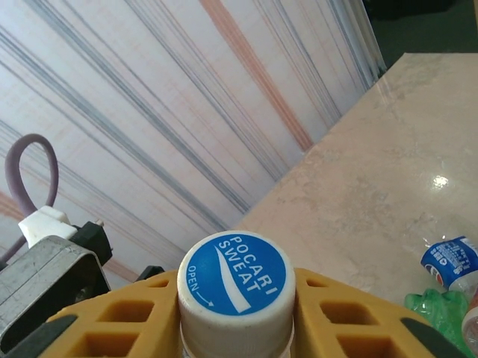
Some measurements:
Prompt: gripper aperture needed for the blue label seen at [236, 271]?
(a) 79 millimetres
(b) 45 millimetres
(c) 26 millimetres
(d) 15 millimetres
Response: (c)

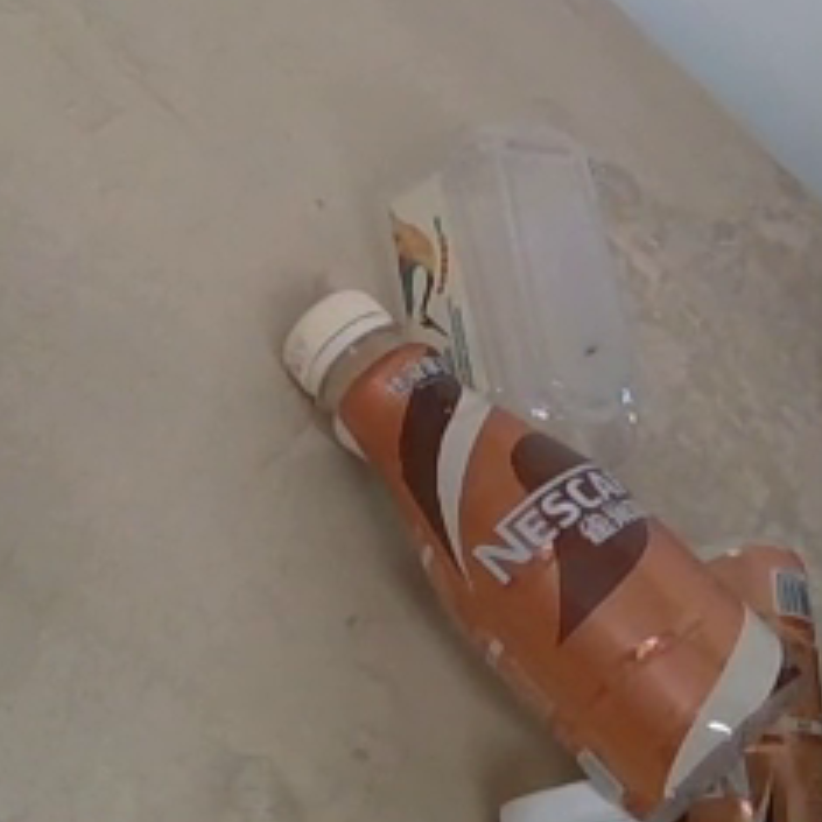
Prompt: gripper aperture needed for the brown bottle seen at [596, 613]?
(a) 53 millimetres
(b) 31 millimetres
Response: (a)

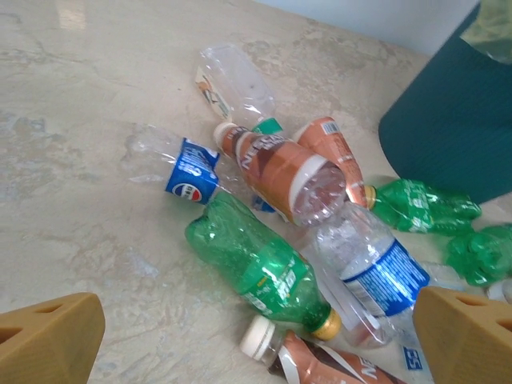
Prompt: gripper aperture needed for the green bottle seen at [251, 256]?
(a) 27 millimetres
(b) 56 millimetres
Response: (b)

